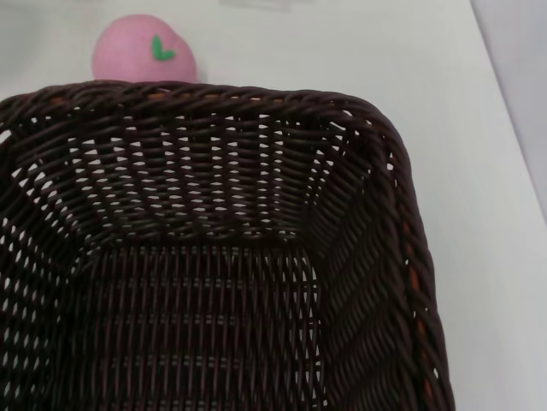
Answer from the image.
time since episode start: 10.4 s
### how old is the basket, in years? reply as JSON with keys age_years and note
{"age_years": null, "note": "can't tell the basket's age from a photo"}

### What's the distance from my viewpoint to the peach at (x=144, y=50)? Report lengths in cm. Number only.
35.1

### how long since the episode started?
It's been 10.4 s since the episode started.

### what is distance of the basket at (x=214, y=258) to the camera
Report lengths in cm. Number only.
34.6

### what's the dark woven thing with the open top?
a wicker basket

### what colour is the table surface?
The table surface is white.

